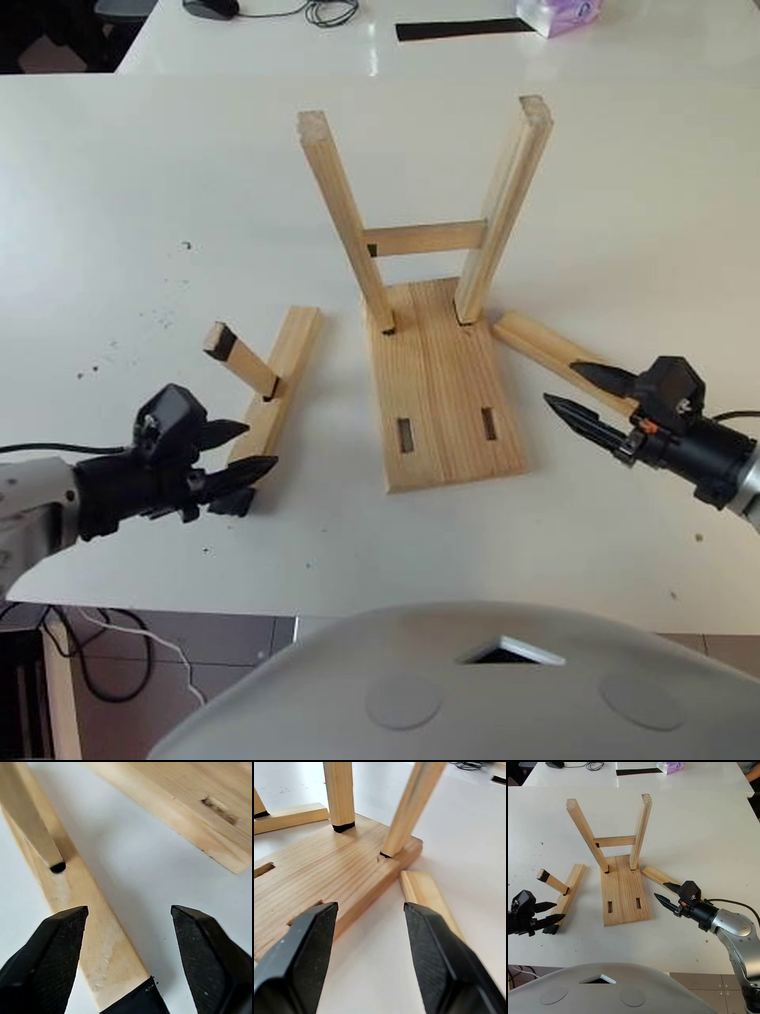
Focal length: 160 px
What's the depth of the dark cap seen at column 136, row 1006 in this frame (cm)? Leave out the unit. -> 9.6
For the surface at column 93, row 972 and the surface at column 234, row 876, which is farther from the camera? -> surface at column 234, row 876
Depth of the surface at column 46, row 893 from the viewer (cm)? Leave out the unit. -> 12.1
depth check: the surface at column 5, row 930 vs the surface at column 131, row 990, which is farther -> surface at column 5, row 930
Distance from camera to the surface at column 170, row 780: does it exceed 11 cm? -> Yes
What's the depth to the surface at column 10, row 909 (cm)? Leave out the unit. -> 12.8
